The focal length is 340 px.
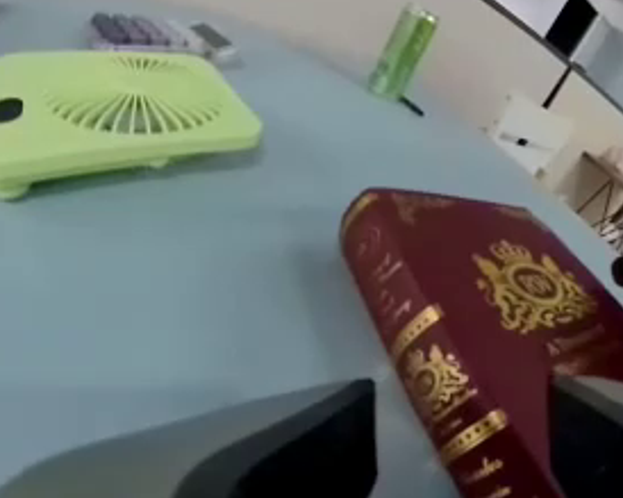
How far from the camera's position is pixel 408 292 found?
0.479 ft

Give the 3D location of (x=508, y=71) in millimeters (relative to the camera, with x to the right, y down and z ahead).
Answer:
(523, -517, 778)

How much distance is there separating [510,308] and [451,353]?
1.86 inches

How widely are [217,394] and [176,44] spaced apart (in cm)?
31.5

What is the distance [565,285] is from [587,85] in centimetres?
127.6

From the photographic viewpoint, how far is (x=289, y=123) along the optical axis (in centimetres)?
31.8

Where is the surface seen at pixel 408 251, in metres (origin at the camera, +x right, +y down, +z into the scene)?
(0.044, 0.001, 0.158)

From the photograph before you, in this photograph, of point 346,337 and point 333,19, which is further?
point 333,19

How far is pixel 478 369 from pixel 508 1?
5.494m

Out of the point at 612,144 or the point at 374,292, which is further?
the point at 612,144

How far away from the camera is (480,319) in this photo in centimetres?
13.5

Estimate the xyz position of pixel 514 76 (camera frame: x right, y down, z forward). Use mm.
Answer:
(557, -517, 793)

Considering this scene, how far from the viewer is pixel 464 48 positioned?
701mm

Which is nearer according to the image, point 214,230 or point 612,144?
point 214,230

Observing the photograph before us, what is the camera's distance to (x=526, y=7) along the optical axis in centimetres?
331.4

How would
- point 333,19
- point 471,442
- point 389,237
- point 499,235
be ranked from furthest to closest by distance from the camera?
1. point 333,19
2. point 499,235
3. point 389,237
4. point 471,442

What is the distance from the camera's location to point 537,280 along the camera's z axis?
0.540 ft

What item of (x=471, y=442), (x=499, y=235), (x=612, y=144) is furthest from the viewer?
(x=612, y=144)

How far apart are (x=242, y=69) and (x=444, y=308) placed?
36.5 cm

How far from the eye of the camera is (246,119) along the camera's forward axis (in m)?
0.226

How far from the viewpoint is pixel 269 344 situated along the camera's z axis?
0.515 ft

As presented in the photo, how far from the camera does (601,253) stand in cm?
33.2

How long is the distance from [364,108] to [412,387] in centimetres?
38.2
